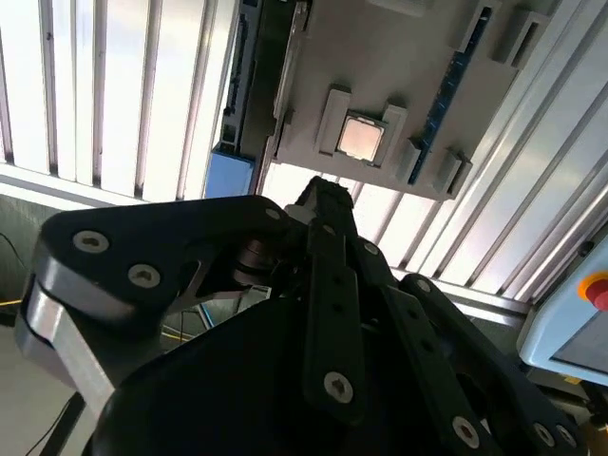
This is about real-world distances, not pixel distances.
How far is it from the point at column 498, row 268 over to the point at column 168, row 370? Round it. Answer: around 41 cm
How far is it from the point at column 506, row 161 over to the point at column 355, row 326? Round it. Answer: around 32 cm
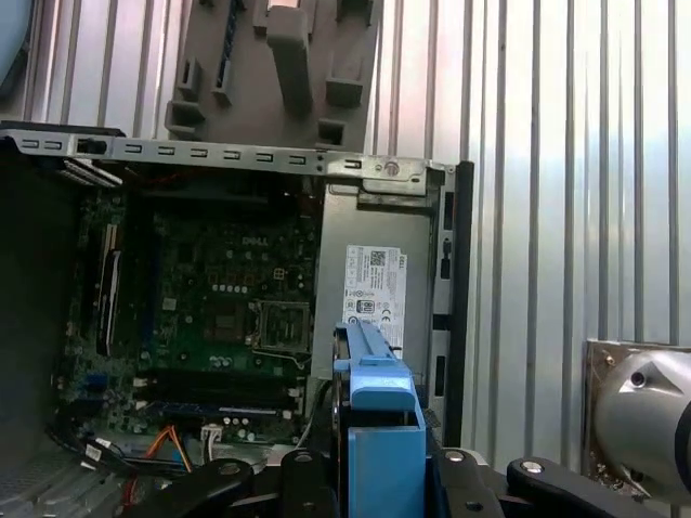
How far is it from the point at column 17, row 455 over to the point at column 48, row 493? Round it. Answer: around 7 cm
How far is it from the point at column 578, row 321 over to the point at column 75, row 325? Round it. Answer: around 53 cm
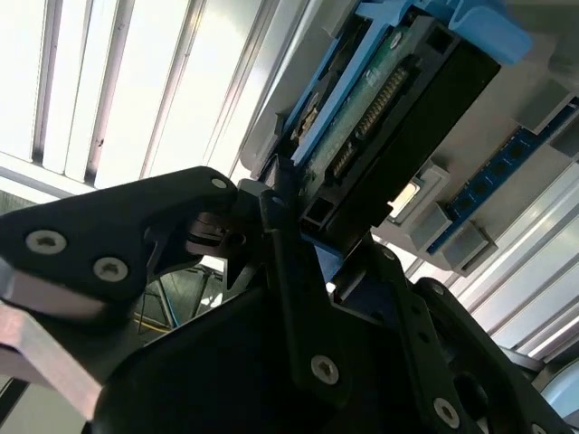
How far is it from the point at column 220, row 155 over to the point at column 516, row 149? Round it. Answer: around 21 cm
How far is it from the point at column 356, row 297 over to the point at column 249, row 53? Round it. Answer: around 18 cm
